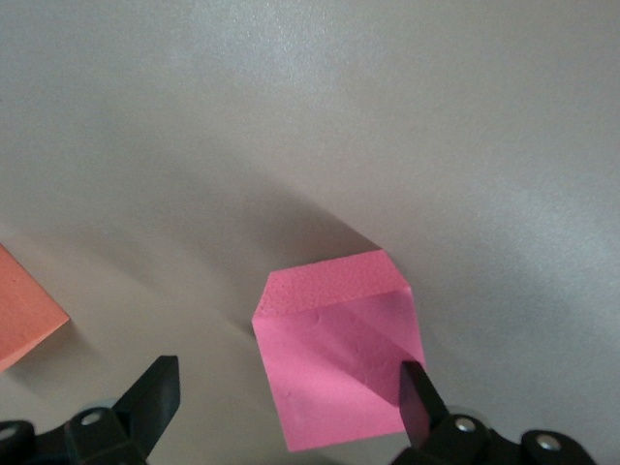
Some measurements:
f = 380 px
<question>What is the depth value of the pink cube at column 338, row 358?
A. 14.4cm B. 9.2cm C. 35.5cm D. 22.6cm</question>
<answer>A</answer>
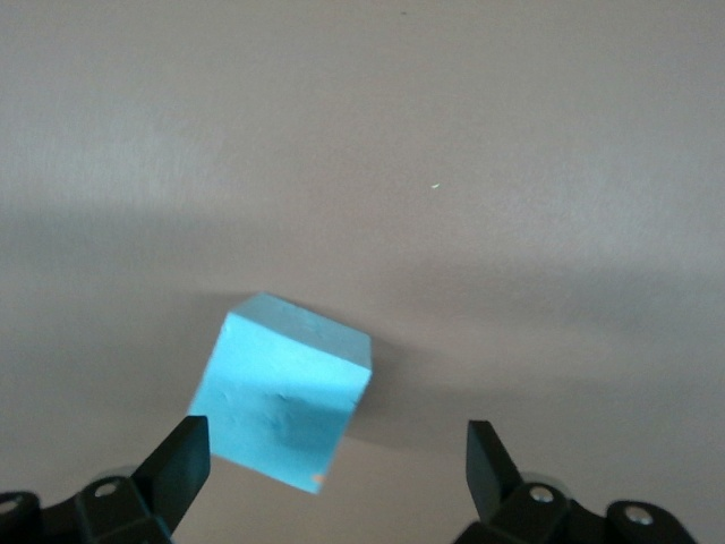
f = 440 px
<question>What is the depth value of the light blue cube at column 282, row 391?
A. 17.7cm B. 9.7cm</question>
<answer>A</answer>
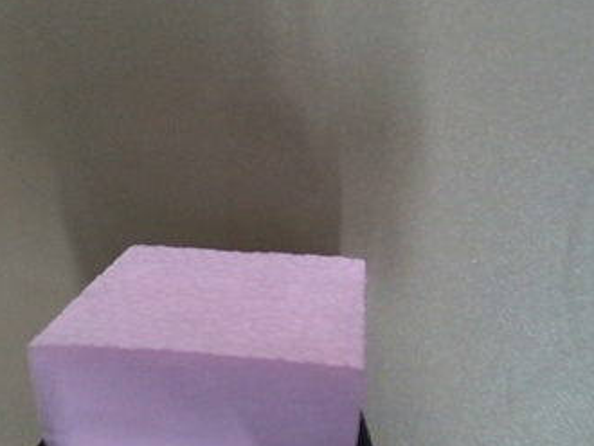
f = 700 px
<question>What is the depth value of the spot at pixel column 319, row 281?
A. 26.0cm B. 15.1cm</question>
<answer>B</answer>
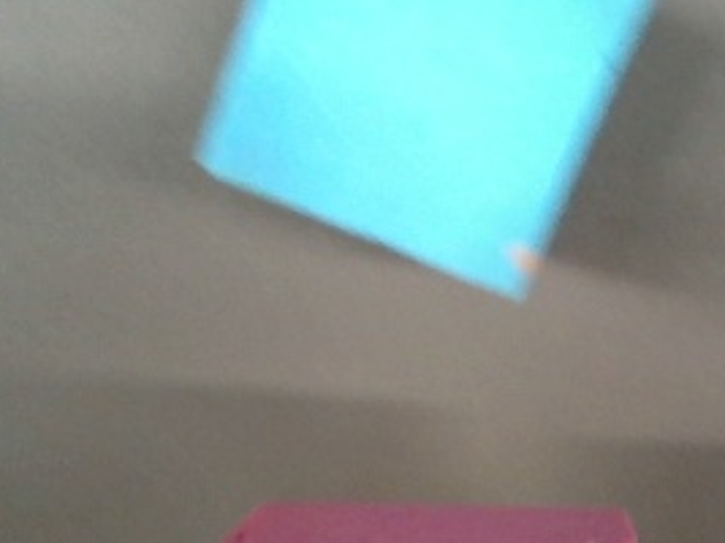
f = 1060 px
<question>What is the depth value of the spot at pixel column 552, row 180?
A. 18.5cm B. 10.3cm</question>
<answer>A</answer>
